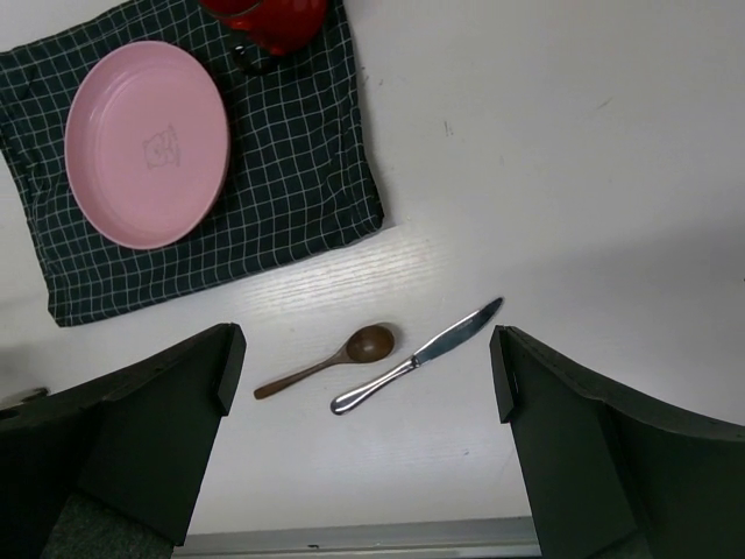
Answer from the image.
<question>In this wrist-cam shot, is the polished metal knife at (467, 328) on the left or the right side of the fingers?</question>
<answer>Right</answer>
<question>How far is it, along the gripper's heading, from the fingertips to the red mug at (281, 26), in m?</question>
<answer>Approx. 0.304 m</answer>
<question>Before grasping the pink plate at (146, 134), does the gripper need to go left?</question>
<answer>Yes</answer>
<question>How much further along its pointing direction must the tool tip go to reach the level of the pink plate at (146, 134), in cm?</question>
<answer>Approx. 32.8 cm</answer>
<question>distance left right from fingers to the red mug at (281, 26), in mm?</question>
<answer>Left 78 mm</answer>
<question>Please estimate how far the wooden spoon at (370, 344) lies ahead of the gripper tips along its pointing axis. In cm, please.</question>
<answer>Approx. 13.0 cm</answer>
